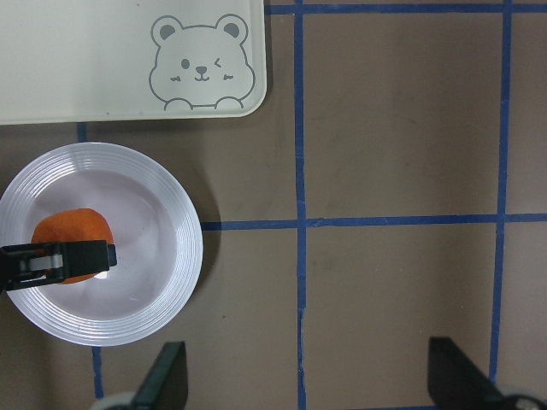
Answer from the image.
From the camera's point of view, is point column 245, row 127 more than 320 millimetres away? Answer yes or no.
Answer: yes
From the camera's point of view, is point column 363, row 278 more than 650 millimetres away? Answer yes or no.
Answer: no
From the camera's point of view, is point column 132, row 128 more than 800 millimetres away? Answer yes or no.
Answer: no
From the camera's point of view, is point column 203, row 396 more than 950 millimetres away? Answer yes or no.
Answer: no
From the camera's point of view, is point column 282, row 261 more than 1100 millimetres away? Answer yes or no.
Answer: no
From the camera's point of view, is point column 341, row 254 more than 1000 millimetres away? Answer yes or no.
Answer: no
